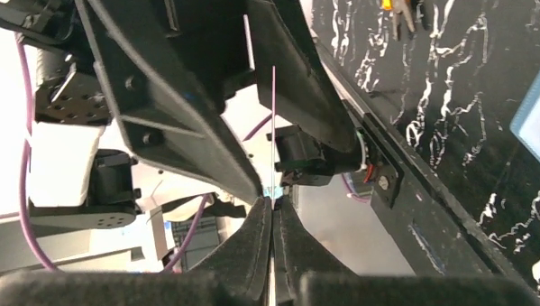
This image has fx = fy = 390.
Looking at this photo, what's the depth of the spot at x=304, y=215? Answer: 105 centimeters
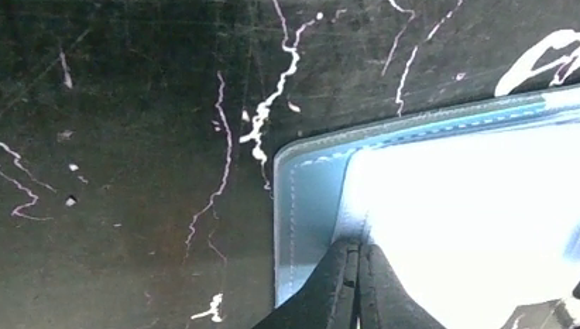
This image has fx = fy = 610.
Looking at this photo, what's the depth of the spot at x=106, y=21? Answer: 8 centimeters
